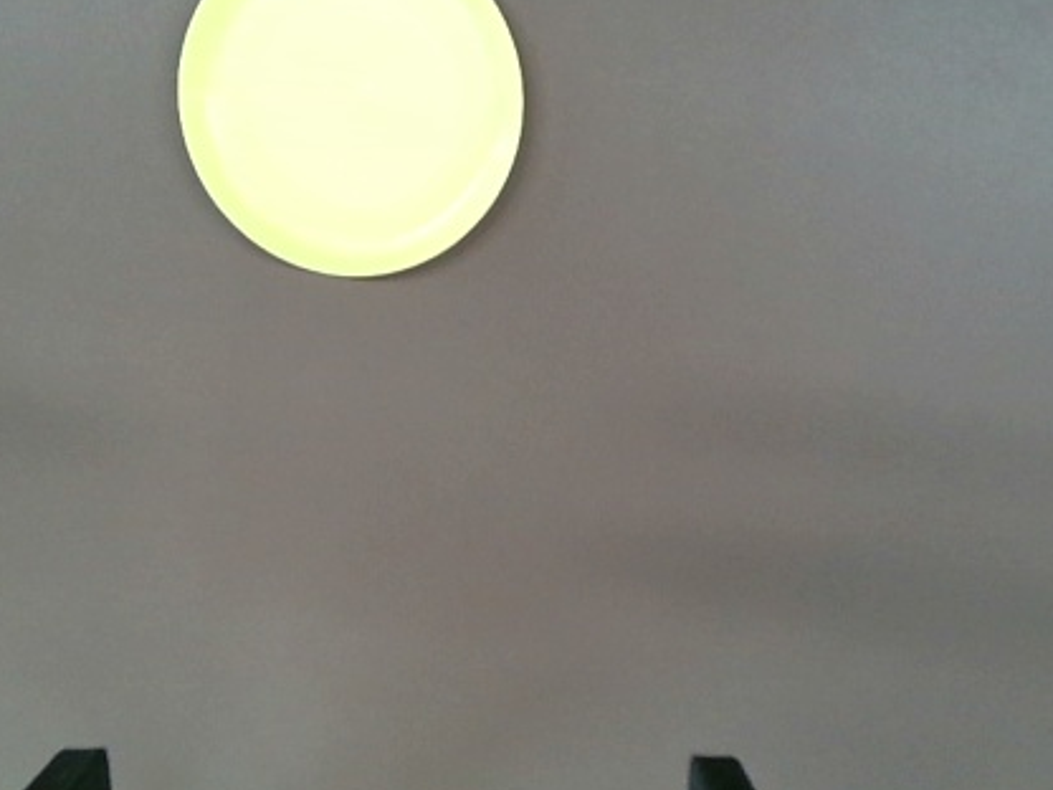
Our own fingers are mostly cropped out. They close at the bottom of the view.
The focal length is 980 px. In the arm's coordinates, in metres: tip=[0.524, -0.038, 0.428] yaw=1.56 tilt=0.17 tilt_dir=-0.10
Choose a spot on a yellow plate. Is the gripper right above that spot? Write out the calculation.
Yellow plate: pixel (348, 79)
Going straight down, the gripper lands at: (458, 317)
Gap right in the image ≈ -0.058 m
Gap up in the image ≈ 0.134 m
Image right, in the arm's axes = (cos(yaw), sin(yaw)) = (cos(1.56), sin(1.56)) = (0.011, 1.000)
Image up, in the arm's axes = (-sin(yaw), cos(yaw)) = (-1.000, 0.011)
Move = gap right × image right + gap up × image up = -0.058 × (0.011, 1.000) + 0.134 × (-1.000, 0.011) = (-0.135, -0.057) m
New position = tip + move = (0.524, -0.038) + (-0.135, -0.057) = (0.389, -0.095) m
Length of the move = √((-0.135)² + (-0.057)²) = 0.147 m
Lined up (within 0.02 m)? 0.147 ≥ 0.02, so no
